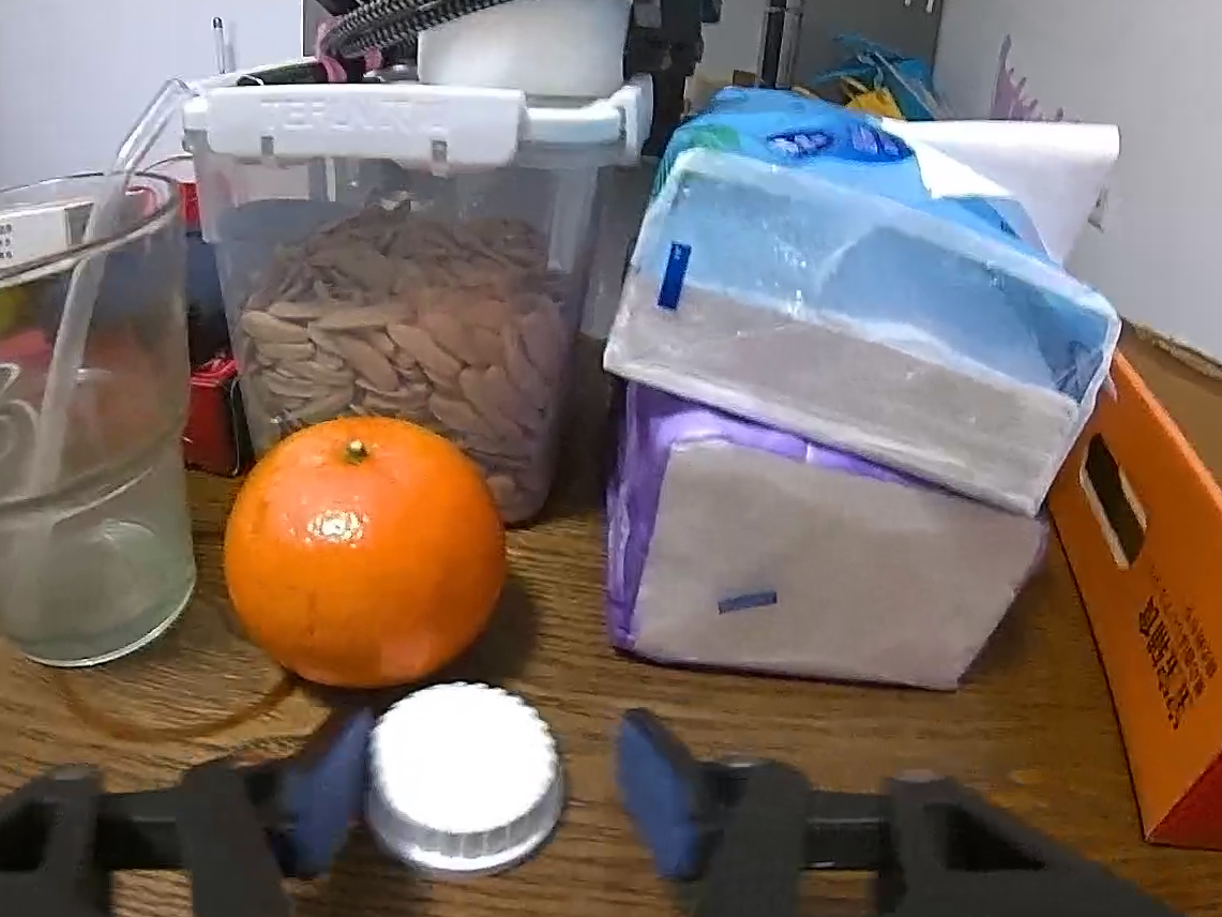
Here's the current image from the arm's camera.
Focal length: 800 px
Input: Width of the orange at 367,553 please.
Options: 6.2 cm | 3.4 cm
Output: 6.2 cm
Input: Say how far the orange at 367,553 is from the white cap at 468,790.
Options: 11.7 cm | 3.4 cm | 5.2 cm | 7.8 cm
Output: 5.2 cm
